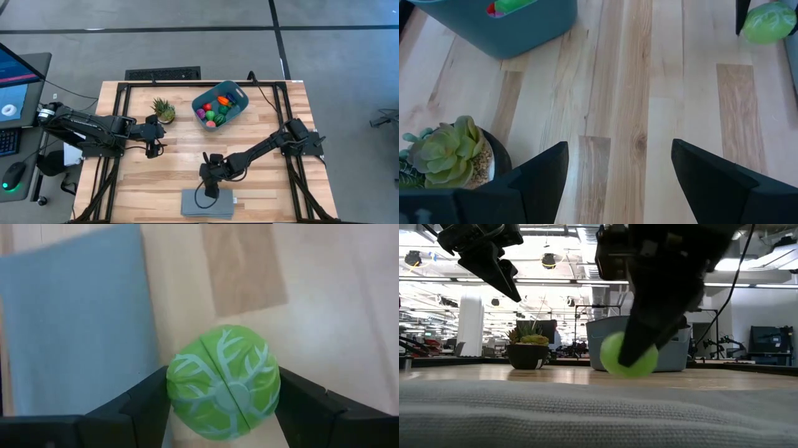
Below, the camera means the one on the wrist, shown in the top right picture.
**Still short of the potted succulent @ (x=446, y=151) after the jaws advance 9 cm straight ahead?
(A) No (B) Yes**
A

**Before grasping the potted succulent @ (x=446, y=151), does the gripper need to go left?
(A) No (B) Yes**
B

